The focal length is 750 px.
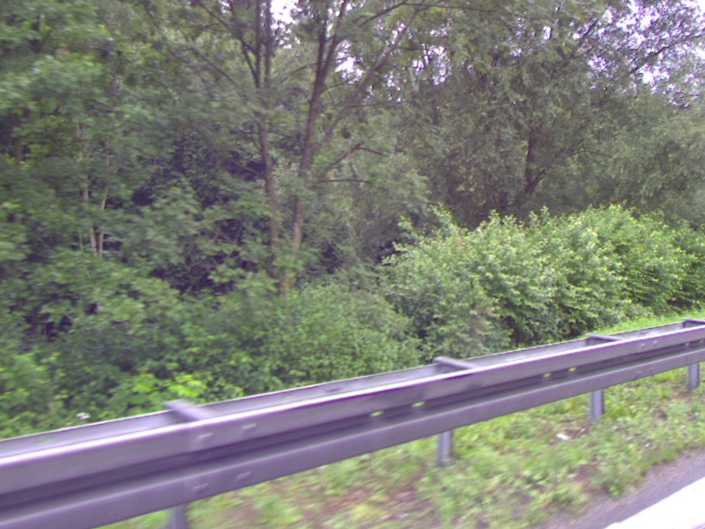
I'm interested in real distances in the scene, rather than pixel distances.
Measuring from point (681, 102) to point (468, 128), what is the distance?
5.99m

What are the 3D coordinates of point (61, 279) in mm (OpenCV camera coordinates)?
(-3185, 161, 7888)

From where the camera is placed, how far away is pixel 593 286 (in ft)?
53.6

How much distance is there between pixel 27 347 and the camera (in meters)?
8.63

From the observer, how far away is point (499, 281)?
1481 cm

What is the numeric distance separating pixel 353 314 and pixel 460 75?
502 inches

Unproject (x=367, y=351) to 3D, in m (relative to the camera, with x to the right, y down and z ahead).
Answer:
(0.20, 1.26, 11.50)

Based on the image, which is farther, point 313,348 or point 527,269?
point 527,269

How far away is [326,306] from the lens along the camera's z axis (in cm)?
1202

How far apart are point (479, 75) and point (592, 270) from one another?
7.98m

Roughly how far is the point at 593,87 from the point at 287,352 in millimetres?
15852

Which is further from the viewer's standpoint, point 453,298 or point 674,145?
point 674,145

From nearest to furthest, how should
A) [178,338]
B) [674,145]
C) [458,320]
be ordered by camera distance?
[178,338] → [458,320] → [674,145]

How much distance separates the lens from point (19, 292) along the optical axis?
318 inches

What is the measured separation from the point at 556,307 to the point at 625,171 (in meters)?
6.95

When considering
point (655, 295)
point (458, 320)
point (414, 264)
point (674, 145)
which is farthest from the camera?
point (674, 145)

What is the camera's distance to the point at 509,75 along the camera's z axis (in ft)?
72.7

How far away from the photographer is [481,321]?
14315 mm

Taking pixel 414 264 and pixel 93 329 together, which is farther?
pixel 414 264

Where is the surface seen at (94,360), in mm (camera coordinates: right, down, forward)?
(-3307, 1188, 9326)

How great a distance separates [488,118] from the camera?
23084 mm

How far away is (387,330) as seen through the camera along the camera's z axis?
12.1 m

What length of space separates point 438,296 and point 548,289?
2.26 metres
